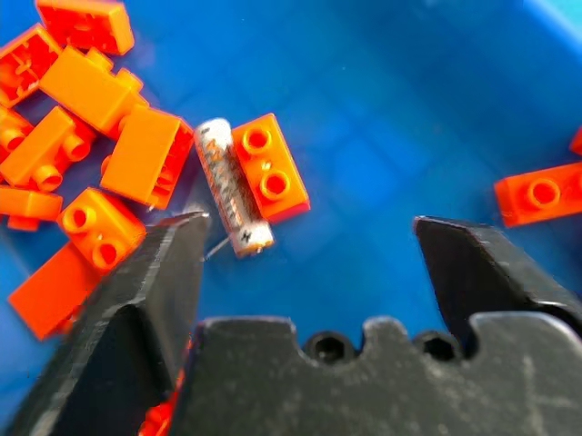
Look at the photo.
the point at column 202, row 103 distance from lens (meters) = 0.138
the point at column 154, row 330 / the point at column 416, row 90 distance (meters) = 0.119
the point at column 154, row 330/the point at column 98, row 262 farther from lens = point at column 98, row 262
